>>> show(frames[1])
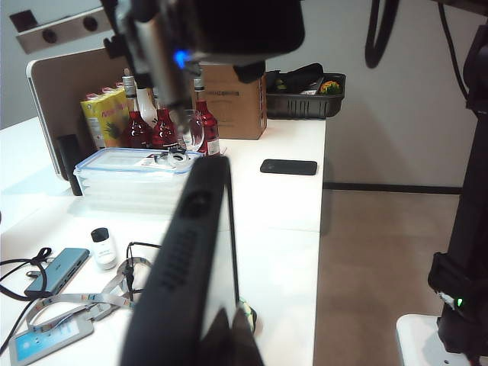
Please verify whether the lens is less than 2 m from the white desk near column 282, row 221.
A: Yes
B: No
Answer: A
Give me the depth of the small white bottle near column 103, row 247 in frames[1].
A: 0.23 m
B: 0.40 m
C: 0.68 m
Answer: C
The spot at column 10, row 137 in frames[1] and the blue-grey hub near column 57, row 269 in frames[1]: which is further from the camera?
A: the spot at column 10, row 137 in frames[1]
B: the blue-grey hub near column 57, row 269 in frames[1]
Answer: A
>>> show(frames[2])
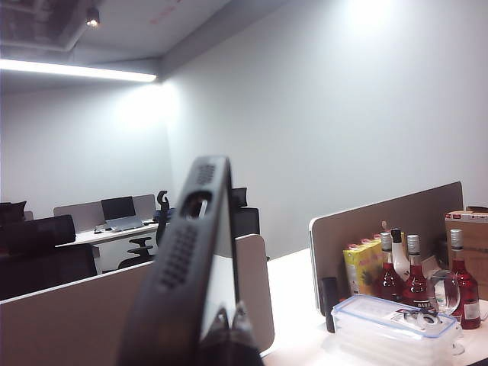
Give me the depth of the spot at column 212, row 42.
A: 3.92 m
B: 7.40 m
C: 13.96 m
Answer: A
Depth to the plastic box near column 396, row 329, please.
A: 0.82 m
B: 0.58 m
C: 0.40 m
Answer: A
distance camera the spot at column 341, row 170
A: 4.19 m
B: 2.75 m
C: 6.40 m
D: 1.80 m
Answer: B
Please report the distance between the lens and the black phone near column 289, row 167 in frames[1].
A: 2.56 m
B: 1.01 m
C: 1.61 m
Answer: B
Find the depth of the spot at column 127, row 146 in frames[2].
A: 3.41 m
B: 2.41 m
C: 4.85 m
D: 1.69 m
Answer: C
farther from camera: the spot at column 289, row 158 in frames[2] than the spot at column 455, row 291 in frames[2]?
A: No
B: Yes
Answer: B
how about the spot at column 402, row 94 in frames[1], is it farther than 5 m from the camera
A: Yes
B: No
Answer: B
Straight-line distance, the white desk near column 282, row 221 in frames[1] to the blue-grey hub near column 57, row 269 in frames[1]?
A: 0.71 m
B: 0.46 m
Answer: B
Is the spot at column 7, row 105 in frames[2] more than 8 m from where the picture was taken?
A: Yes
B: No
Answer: B
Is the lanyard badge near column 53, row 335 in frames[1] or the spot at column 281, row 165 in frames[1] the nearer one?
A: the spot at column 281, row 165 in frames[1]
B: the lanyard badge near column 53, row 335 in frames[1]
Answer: B
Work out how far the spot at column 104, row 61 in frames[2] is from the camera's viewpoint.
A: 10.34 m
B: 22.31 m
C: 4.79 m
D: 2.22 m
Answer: C
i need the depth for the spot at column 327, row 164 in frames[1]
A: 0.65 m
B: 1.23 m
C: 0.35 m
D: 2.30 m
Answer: D
